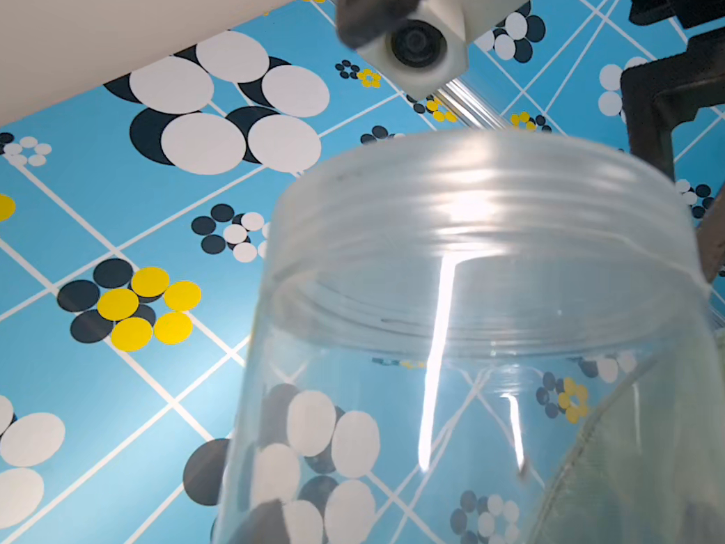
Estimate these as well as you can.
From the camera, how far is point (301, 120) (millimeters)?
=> 697 millimeters
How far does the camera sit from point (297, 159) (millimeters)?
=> 668 millimeters
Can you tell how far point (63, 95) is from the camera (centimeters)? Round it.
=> 64 centimeters
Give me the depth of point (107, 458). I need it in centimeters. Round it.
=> 48 centimeters
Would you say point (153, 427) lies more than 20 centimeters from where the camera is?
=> yes
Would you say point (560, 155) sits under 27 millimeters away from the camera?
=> no
